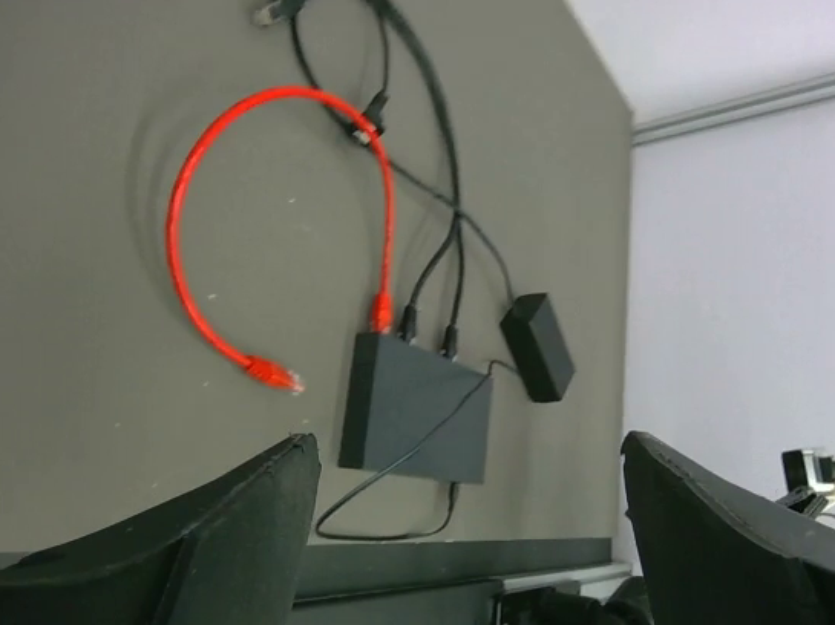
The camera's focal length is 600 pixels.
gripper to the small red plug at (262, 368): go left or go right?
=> left
